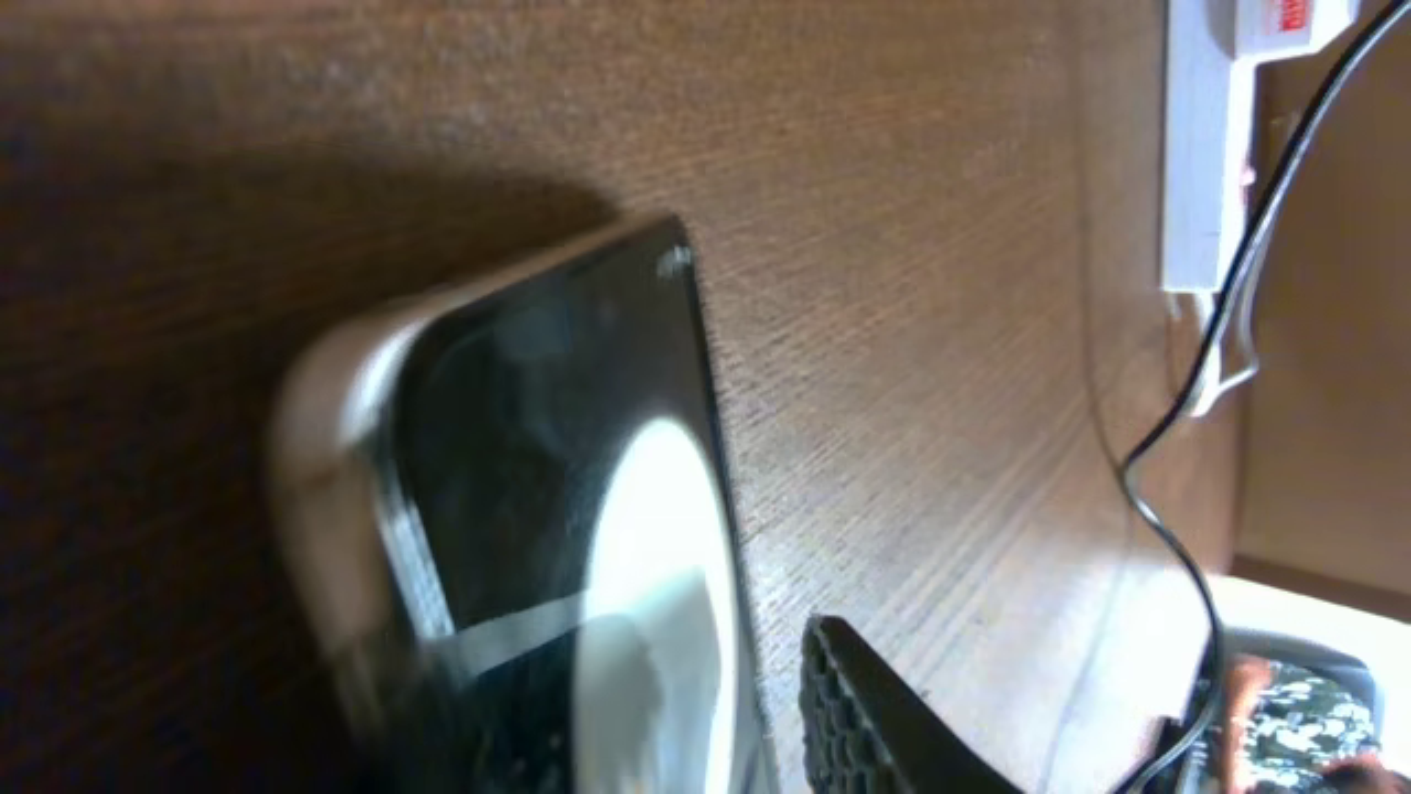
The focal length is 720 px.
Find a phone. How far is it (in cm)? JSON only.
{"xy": [501, 486], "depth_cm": 7.1}
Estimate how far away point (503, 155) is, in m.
0.090
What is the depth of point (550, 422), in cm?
7.5
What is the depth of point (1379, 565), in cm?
66.9
